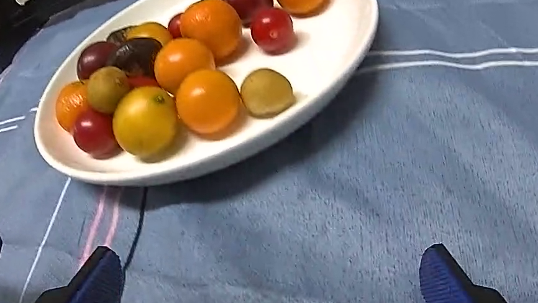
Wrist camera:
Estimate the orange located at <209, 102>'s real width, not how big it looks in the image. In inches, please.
1.4 inches

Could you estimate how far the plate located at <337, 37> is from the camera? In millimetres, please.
243 millimetres

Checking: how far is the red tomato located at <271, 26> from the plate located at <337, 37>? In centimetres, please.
4.4 centimetres

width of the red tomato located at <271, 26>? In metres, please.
0.028 metres

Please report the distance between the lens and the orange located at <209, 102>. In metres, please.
0.198 metres

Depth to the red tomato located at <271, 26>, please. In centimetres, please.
24.6 centimetres

